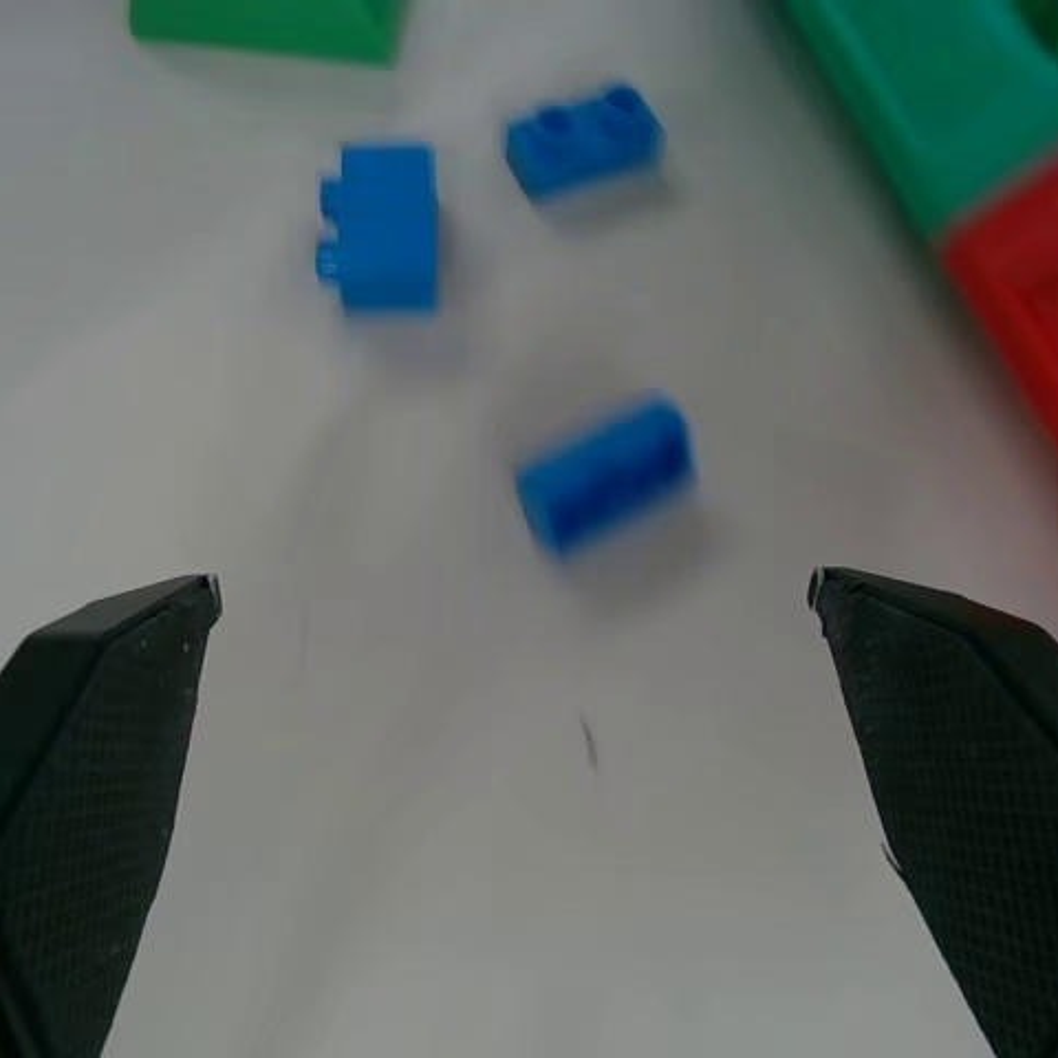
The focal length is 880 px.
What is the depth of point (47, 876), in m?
0.06
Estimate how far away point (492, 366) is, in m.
0.18
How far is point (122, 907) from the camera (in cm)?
7.5
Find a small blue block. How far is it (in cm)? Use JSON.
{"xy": [567, 144], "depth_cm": 18.4}
